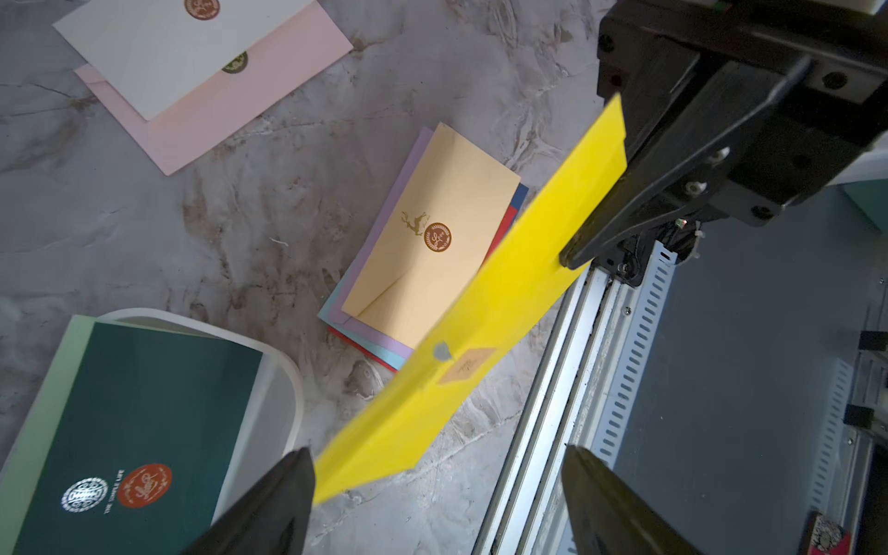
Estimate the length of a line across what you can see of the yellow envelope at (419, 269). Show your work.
Physical size ≈ 22.2 cm
Edges: (385, 333), (482, 151)
Apparent size = √((482 - 385)² + (333 - 151)²) = 206 px
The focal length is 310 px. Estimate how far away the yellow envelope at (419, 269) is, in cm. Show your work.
Distance = focal length × physical size / apparent size = 310 × 22.2 / 206 = 33.4 cm
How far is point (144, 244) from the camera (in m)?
0.28
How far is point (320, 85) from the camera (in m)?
0.33
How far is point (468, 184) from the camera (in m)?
0.35
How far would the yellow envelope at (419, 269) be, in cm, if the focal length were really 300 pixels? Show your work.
Distance = focal length × physical size / apparent size = 300 × 22.2 / 206 = 32.3 cm
